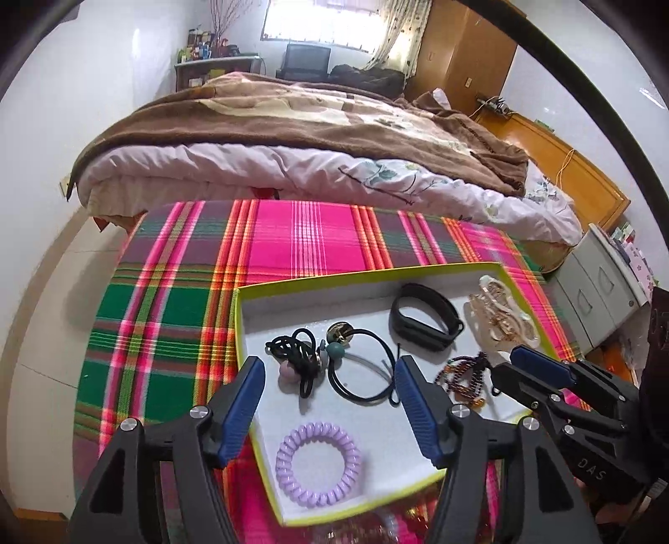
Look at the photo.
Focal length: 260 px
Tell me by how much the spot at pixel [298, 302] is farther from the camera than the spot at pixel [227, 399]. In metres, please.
0.110 m.
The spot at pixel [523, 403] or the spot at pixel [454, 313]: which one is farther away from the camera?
The spot at pixel [454, 313].
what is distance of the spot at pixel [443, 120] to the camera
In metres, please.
1.269 m.
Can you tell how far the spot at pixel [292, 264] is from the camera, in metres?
0.235 m.
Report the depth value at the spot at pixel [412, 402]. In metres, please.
0.091 m.
